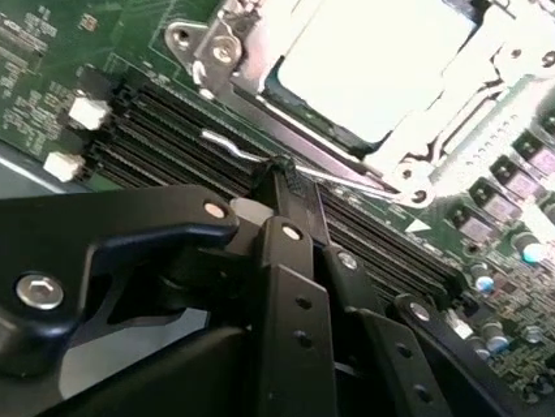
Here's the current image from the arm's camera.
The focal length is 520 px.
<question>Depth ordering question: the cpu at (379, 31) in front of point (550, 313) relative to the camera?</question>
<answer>yes</answer>
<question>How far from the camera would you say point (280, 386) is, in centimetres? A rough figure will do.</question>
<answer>Somewhere near 7 cm.</answer>
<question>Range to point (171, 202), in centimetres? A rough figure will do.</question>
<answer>That's 11 cm.</answer>
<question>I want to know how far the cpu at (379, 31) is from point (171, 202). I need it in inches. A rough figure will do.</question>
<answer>Roughly 3 in.</answer>
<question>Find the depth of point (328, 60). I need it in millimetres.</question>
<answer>Maybe 152 mm.</answer>
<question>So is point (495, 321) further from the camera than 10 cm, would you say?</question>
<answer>yes</answer>
